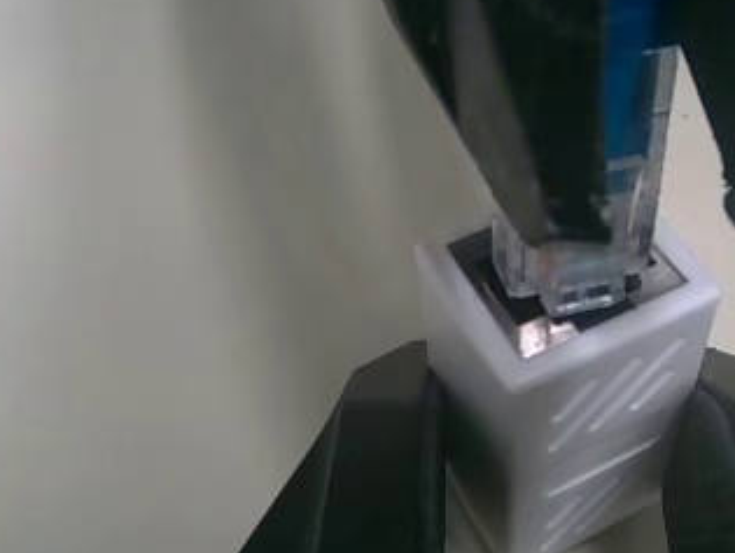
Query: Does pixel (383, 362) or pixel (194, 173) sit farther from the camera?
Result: pixel (194, 173)
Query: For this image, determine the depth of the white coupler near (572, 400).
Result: 7.2 centimetres
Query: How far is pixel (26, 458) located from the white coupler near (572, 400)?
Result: 6.2 centimetres
